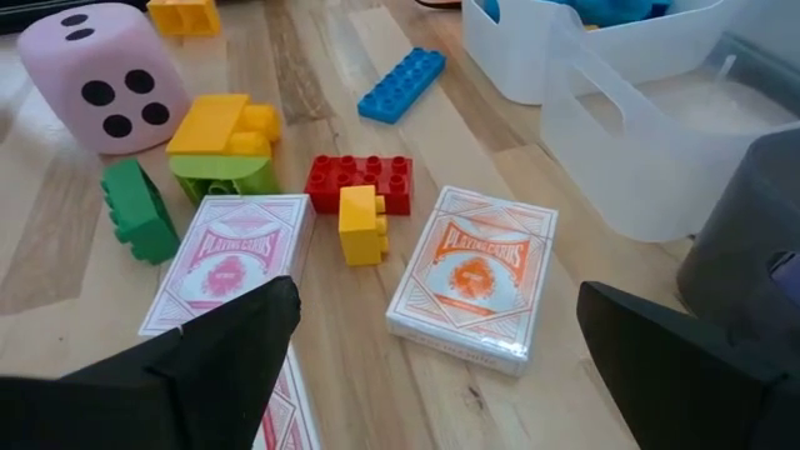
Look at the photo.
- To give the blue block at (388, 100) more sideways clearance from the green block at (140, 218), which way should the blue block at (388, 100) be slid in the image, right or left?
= right
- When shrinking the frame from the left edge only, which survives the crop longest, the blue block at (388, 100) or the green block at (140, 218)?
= the blue block
